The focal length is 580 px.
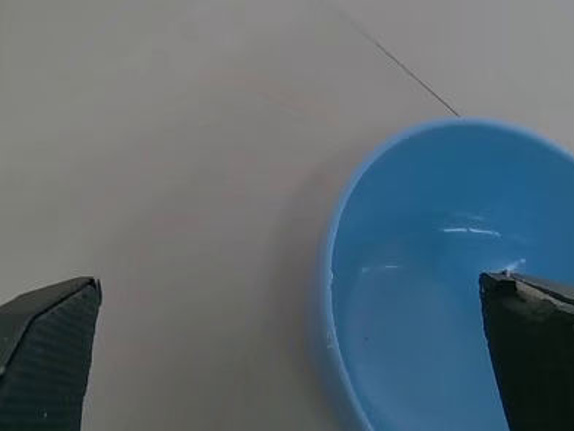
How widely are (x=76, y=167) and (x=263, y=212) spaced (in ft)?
0.243

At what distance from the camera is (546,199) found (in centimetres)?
23.3

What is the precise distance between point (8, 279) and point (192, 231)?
0.220 feet

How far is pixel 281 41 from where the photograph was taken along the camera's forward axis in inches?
10.74

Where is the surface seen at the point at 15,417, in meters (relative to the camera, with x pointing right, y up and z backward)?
(-0.032, -0.024, -0.064)

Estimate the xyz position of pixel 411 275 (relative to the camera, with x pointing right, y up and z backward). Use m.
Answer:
(0.048, -0.024, -0.231)

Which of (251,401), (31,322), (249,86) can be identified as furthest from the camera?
(249,86)

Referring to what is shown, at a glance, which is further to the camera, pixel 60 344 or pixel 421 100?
pixel 421 100

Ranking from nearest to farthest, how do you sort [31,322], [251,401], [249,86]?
1. [31,322]
2. [251,401]
3. [249,86]

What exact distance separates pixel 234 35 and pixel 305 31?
0.125 feet

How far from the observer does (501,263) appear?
0.783ft

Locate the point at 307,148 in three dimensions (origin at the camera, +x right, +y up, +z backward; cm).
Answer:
(0.8, 2.9, -25.2)

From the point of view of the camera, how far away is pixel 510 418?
9.2 centimetres

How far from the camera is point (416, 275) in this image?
23.2cm

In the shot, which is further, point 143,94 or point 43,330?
point 143,94

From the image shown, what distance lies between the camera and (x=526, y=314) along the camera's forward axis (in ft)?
0.287

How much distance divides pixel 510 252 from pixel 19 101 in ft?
0.661

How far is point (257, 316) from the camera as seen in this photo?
0.211 m

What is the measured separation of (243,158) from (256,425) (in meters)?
0.105

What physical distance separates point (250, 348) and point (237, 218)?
0.051 m

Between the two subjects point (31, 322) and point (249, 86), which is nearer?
point (31, 322)

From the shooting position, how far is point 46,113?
0.700 ft

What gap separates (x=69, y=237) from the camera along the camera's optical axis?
0.650 feet
